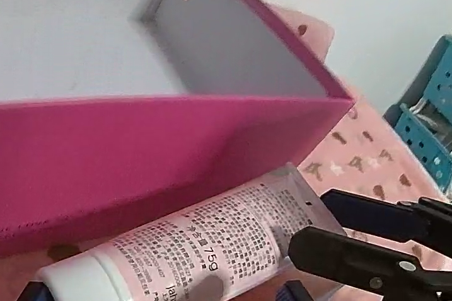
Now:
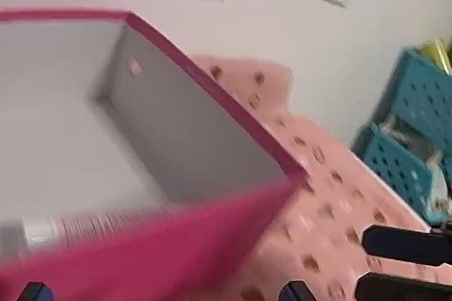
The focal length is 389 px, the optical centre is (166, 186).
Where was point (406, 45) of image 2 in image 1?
[446, 33]
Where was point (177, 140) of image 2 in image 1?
[221, 62]
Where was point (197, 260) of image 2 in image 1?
[236, 163]
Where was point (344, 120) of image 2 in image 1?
[376, 94]
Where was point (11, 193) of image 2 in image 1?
[47, 87]
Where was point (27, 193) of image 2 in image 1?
[64, 89]
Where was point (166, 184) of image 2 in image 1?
hidden
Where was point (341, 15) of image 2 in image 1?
out of view
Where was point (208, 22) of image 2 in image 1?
out of view
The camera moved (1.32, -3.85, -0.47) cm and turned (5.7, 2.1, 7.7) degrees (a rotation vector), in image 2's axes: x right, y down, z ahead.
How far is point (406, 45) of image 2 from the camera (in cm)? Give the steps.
Same point in image 1: (446, 33)
Lens distortion: too large to triangulate
Estimated depth ≈ 73.8 cm
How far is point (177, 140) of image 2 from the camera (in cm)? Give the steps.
Same point in image 1: (221, 62)
Lens distortion: too large to triangulate
Estimated depth ≈ 33.6 cm
